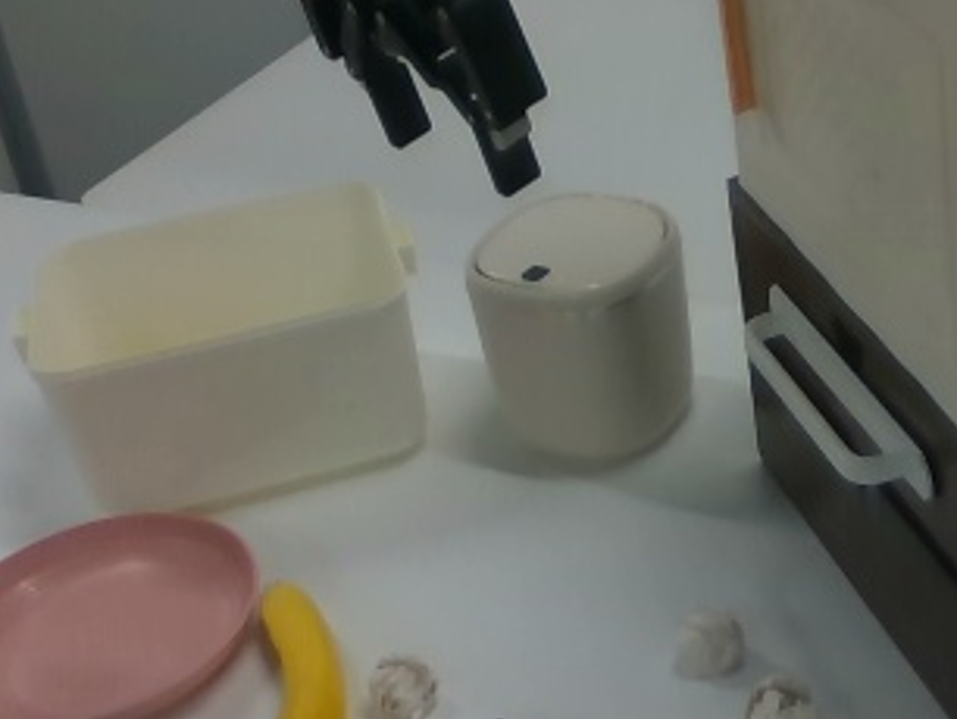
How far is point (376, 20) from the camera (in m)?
0.81
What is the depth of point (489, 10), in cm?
77.8
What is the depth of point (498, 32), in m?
0.78
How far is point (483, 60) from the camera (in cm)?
78.1
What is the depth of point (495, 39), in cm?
78.2
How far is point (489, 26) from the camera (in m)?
0.78
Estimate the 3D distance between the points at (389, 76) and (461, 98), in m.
0.09
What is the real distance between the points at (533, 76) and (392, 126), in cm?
12.6
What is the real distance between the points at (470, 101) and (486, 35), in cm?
3.3
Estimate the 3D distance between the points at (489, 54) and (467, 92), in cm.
3.1
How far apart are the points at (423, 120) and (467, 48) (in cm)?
13.6
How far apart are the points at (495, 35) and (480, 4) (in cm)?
1.5
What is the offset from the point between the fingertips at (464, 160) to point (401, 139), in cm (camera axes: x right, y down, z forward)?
-3.2, -1.4, 2.6
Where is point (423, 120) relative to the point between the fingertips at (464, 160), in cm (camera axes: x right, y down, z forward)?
-2.2, -2.3, 3.1
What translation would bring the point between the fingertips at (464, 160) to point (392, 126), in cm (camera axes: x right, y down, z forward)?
-3.6, -1.9, 2.1
